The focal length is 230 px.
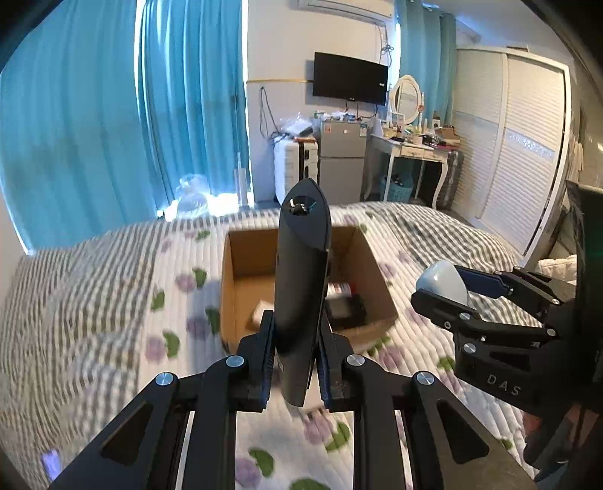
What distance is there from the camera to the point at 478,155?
5.360ft

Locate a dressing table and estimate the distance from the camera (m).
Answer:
(411, 151), 1.653 m

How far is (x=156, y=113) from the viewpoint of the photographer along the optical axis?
1.48m

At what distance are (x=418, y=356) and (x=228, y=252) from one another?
0.34m

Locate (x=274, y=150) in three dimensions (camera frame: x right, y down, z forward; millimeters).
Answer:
(-155, -926, 1839)

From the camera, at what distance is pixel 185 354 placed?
0.29m

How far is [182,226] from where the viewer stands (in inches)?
20.41

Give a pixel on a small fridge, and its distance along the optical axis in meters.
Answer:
(341, 158), 1.709 meters

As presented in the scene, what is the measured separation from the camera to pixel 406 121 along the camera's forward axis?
180.2cm

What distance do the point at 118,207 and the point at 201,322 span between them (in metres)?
1.35

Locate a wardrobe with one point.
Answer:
[520,151]

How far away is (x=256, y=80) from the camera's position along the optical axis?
151.0 cm

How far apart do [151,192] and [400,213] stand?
2.01 m

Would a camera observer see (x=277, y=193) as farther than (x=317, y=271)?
Yes

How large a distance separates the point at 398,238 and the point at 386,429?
0.55m

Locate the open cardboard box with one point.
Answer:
(230, 287)

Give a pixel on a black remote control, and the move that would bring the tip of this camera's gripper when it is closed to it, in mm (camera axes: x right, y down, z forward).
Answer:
[302,271], offset (3, -31, -63)

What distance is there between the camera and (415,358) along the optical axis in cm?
30.3

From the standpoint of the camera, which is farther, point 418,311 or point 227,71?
point 227,71

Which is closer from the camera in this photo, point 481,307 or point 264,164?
point 481,307

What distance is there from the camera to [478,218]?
1826 millimetres

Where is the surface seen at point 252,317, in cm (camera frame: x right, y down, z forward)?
(-6.5, 9.6, 36.1)
